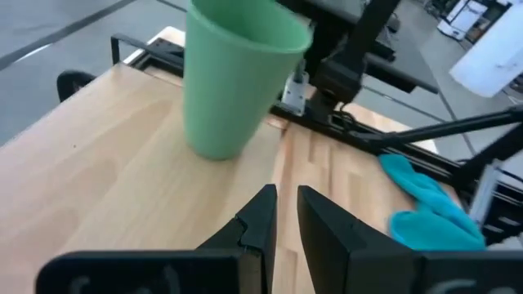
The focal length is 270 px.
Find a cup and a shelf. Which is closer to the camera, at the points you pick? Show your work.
Cup: at (233, 82), depth ≈ 16.9 cm
Shelf: at (107, 163), depth ≈ 20.5 cm
Comparison: 16.9 < 20.5
Closer: cup
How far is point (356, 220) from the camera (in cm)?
7.3
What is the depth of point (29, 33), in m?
1.537
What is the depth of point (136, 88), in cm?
26.9
